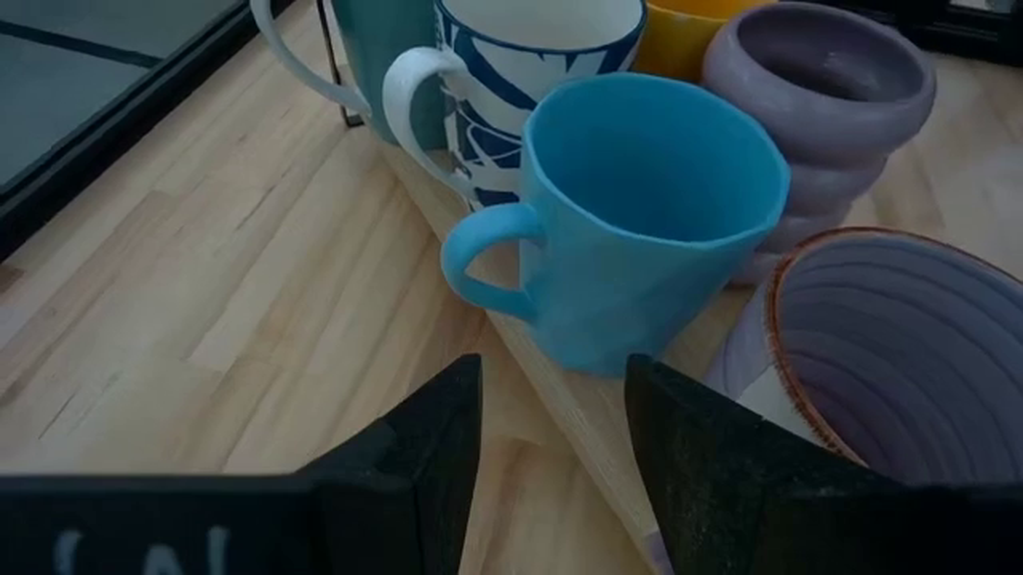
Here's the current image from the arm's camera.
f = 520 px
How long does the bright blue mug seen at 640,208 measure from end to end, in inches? 4.6 in
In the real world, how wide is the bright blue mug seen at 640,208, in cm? 7.7 cm
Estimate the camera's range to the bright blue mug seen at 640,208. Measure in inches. 8.8 in
